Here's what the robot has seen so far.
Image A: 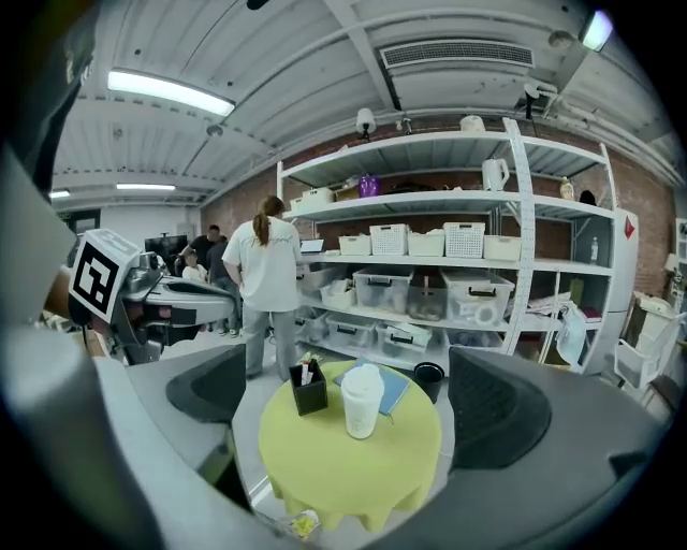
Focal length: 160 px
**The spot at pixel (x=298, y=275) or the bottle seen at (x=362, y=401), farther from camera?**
the spot at pixel (x=298, y=275)

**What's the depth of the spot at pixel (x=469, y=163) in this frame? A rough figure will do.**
112 centimeters

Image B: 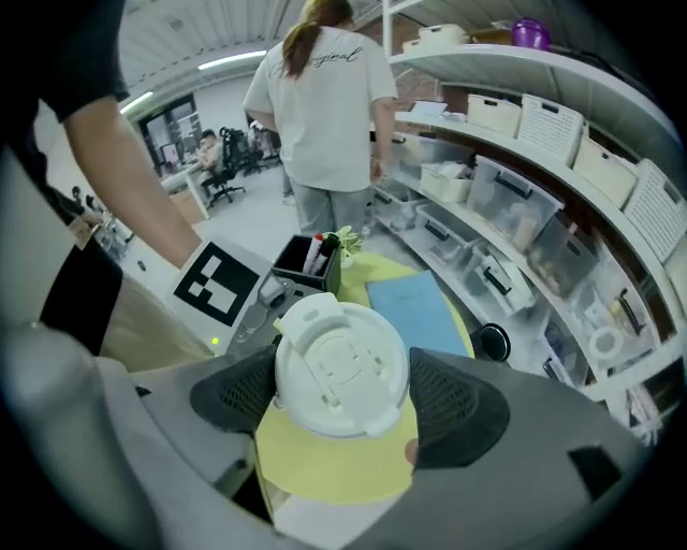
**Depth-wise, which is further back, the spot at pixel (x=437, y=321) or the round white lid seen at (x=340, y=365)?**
the spot at pixel (x=437, y=321)

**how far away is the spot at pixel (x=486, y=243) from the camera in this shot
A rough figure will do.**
76 centimeters

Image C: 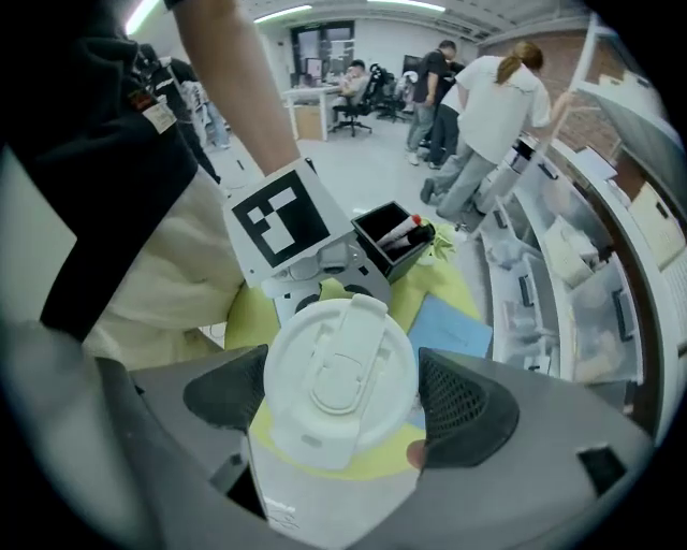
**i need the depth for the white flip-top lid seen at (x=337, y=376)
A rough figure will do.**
7 centimeters

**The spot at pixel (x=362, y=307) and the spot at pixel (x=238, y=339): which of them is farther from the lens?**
the spot at pixel (x=238, y=339)

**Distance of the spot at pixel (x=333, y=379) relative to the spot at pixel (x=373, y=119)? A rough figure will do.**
424 centimeters

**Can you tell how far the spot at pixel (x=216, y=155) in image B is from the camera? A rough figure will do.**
183 centimeters

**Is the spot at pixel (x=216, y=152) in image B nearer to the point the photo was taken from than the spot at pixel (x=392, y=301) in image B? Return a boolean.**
false

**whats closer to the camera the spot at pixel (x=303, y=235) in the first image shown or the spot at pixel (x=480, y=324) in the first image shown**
the spot at pixel (x=480, y=324) in the first image shown

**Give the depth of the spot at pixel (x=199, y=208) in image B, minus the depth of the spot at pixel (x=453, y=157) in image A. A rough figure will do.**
85 centimeters

